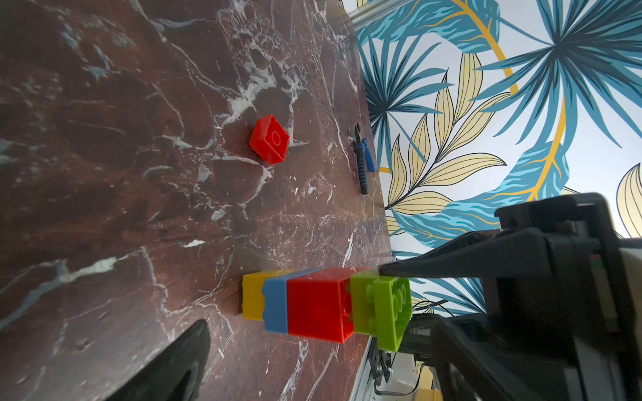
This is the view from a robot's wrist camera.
Who's farther from the camera here, the point at (444, 186) or the point at (212, 137)? Tell me briefly.

The point at (444, 186) is further away.

Who's farther from the camera here, the point at (78, 117) or the point at (431, 52)? Tell me briefly.

The point at (431, 52) is further away.

Who's farther from the camera here, the point at (88, 271) or the point at (175, 59)? Tell me briefly.

The point at (175, 59) is further away.

The point at (78, 117) is how far from the point at (88, 271)? Tell me briefly.

About 0.073 meters, straight-line.

the depth at the point at (437, 251)? Tell me briefly.

Around 0.154 meters.

